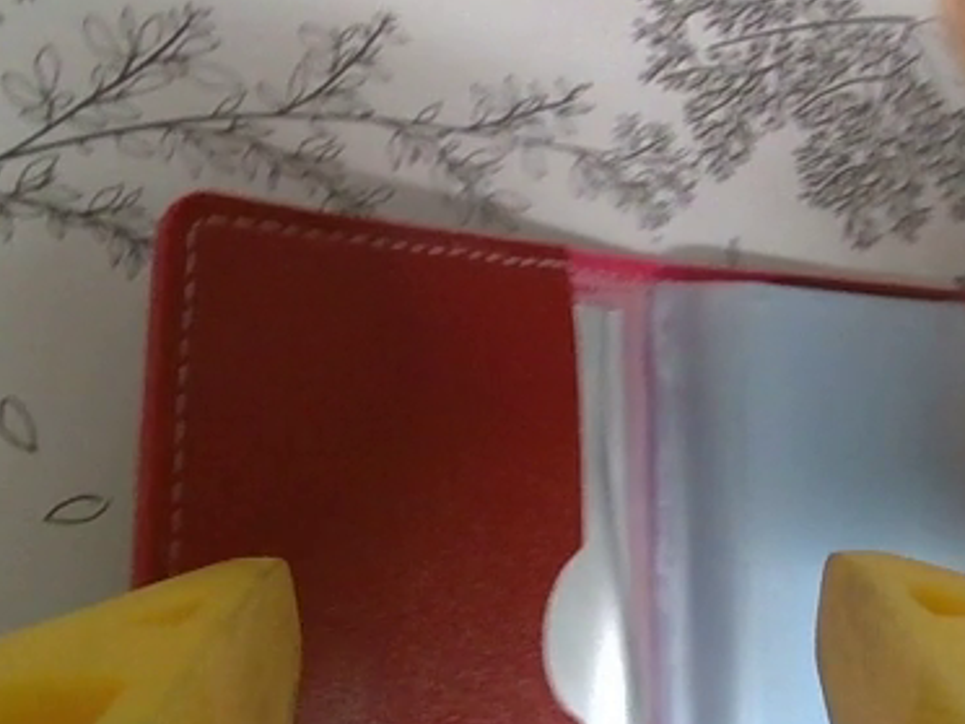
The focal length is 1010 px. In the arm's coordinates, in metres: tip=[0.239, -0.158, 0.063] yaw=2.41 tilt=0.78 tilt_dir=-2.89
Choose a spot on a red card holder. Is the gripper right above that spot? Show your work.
Red card holder: pixel (361, 382)
Spot straight below the gripper: (411, 552)
Gap right in the picture: about -0.007 m
Gap up in the picture: about 0.021 m
Picture right, in the arm's axes = (cos(yaw), sin(yaw)) = (cos(2.41), sin(2.41)) = (-0.744, 0.668)
Picture up, in the arm's axes = (-sin(yaw), cos(yaw)) = (-0.668, -0.744)
Move = gap right * picture right + gap up * picture up = -0.007 * (-0.744, 0.668) + 0.021 * (-0.668, -0.744) = (-0.009, -0.020) m
New position = tip + move = (0.239, -0.158) + (-0.009, -0.020) = (0.230, -0.178) m
Length of the move = sqrt((-0.009)^2 + (-0.020)^2) = 0.022 m
Lined up (within 0.02 m)? 0.022 >= 0.02, so no
